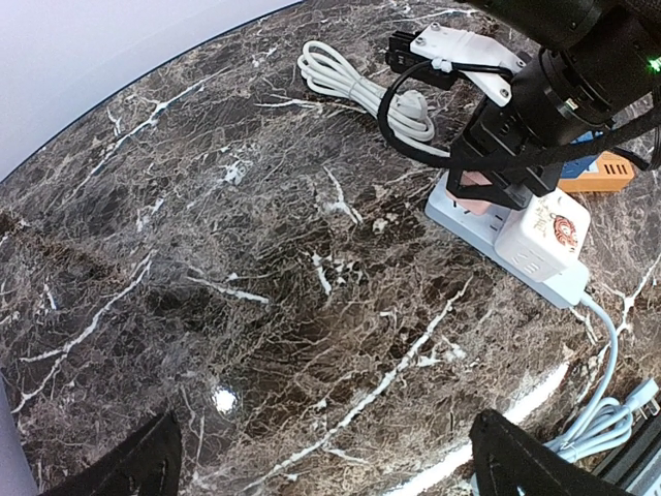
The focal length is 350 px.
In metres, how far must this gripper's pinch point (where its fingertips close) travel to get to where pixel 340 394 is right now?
0.20

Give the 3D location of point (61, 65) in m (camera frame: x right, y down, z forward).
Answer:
(-0.365, -0.257, 0.357)

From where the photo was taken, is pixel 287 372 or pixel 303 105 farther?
pixel 303 105

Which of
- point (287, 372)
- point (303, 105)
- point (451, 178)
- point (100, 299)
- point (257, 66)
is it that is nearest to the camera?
point (451, 178)

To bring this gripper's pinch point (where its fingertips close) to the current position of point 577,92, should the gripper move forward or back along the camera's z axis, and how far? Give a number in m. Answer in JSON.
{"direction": "forward", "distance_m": 0.046}

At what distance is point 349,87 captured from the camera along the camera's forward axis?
356mm

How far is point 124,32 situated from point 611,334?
681 mm

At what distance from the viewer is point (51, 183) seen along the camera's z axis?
0.38 meters

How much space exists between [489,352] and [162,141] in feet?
1.37

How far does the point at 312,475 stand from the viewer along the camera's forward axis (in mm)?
259

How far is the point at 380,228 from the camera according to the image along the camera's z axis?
1.072 ft

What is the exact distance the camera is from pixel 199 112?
39.3 centimetres

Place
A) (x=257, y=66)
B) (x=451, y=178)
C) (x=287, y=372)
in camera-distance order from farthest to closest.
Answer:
(x=257, y=66)
(x=287, y=372)
(x=451, y=178)

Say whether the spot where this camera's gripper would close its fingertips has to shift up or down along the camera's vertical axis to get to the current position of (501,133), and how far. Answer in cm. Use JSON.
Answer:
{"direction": "up", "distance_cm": 12.3}

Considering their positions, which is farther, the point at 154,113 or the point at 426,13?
the point at 426,13

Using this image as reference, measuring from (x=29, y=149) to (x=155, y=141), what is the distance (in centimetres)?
27.5

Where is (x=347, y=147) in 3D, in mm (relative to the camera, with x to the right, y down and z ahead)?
(27, -106, 359)

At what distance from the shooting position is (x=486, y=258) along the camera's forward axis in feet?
1.02

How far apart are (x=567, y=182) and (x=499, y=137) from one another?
0.20 metres

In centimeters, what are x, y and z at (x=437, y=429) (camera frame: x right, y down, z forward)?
(9.8, 15.3, 26.4)

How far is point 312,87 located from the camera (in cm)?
37.2

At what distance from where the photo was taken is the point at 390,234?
325 mm

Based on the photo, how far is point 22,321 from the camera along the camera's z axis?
322 millimetres

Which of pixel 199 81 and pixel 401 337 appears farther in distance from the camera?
pixel 199 81

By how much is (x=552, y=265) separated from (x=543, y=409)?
14.1 centimetres

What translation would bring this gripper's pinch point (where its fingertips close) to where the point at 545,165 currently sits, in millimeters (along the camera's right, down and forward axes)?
(127, -102, 80)

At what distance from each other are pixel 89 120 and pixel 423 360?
52.5 cm
